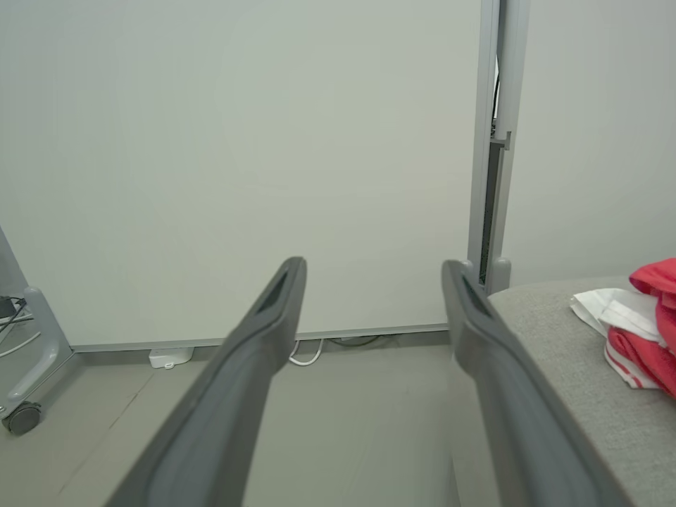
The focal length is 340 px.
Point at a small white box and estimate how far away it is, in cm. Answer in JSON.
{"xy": [170, 356], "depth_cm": 83.1}
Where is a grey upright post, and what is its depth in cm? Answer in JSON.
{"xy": [483, 142], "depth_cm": 63.0}
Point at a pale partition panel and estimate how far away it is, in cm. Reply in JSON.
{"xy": [246, 176], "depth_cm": 64.2}
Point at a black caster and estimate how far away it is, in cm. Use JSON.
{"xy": [20, 418], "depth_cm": 66.0}
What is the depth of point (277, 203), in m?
0.667
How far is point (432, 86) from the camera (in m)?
0.586
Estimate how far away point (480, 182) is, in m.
0.661
